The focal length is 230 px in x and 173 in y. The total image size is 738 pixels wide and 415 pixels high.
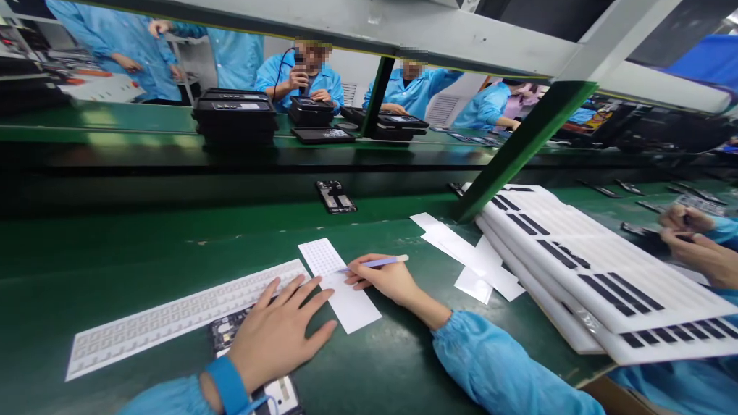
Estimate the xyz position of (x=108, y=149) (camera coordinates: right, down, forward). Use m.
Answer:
(-1.214, -0.357, 0.939)

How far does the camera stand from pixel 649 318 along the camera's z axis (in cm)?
38.6

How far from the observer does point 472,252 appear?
0.533m

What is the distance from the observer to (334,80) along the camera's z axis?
1185 mm

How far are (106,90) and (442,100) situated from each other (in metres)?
2.964

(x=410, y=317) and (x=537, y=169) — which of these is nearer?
(x=410, y=317)

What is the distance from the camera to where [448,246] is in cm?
53.1

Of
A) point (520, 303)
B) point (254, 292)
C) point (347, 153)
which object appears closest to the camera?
point (254, 292)

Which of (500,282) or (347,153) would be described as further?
(347,153)

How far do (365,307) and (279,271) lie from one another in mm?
157

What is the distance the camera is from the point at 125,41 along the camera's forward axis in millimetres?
1061

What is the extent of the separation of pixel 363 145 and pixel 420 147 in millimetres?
347

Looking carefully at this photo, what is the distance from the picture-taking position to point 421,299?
0.349 m

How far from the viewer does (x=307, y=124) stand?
3.109 ft

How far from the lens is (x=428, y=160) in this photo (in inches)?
54.22

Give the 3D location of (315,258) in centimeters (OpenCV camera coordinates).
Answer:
(-9.9, 12.1, 42.5)

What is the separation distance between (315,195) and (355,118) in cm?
71.9

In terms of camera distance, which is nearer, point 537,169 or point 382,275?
point 382,275

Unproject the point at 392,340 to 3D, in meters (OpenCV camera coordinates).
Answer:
(0.031, 0.244, 0.346)

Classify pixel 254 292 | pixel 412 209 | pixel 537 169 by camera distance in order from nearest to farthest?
pixel 254 292 → pixel 412 209 → pixel 537 169

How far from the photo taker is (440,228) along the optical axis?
570mm

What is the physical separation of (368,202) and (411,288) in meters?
0.329

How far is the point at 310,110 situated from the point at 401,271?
0.914 m
